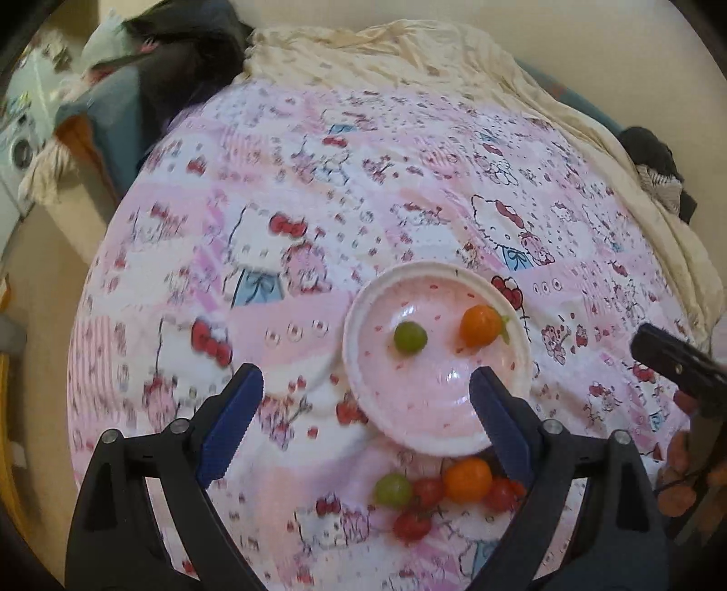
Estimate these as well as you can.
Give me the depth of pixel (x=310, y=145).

approximately 39.8 cm

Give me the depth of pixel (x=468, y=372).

approximately 26.4 cm

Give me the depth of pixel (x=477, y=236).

approximately 33.0 cm

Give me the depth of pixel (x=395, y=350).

approximately 26.4 cm

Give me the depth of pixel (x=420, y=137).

approximately 45.7 cm

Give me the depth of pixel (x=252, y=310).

approximately 24.3 cm

